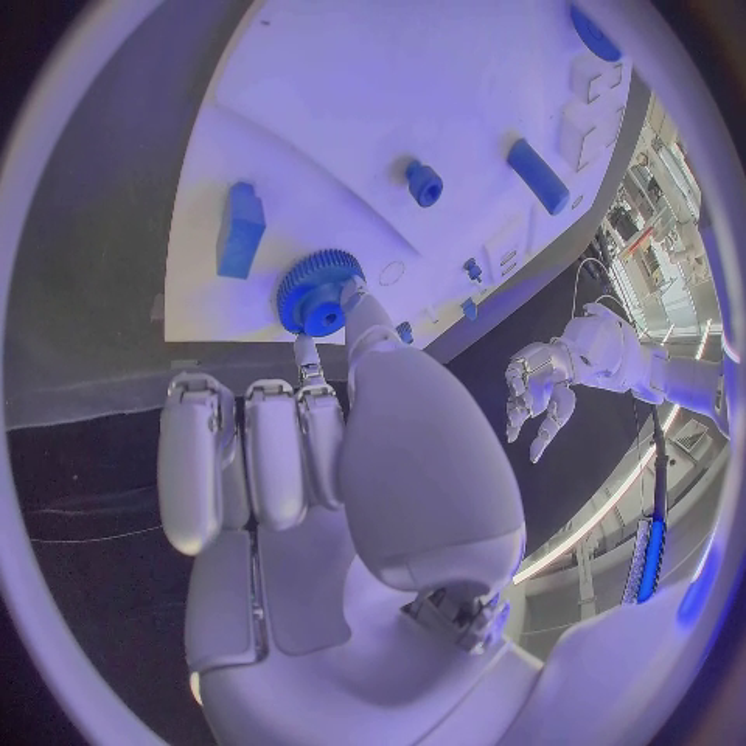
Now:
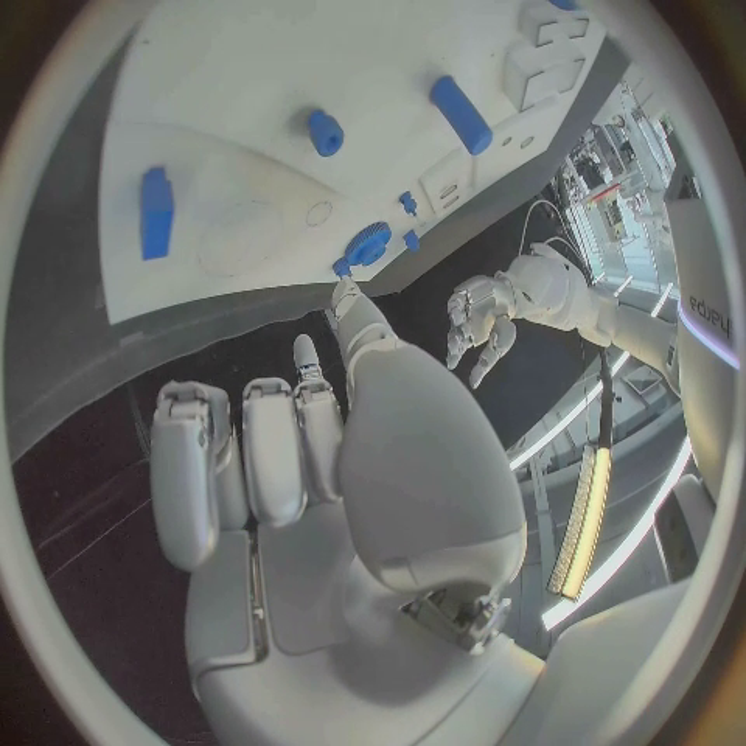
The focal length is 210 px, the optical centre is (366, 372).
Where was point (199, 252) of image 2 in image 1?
[273, 291]
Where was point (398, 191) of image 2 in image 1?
[465, 258]
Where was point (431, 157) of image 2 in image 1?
[496, 223]
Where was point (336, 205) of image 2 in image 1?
[409, 267]
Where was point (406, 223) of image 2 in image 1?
[468, 290]
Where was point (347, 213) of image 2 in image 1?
[417, 276]
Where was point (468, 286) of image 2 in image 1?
[525, 354]
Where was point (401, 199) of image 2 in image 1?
[467, 266]
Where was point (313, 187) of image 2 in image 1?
[391, 244]
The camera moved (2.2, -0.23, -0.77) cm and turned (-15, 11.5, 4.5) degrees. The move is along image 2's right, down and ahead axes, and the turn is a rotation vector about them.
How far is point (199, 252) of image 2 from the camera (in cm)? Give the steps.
Match in image 1: (273, 291)
Lens distortion: too large to triangulate
Estimated depth: about 9.9 cm
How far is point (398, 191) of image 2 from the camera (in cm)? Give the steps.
Match in image 1: (465, 258)
Lens distortion: too large to triangulate
Estimated depth: about 17.9 cm
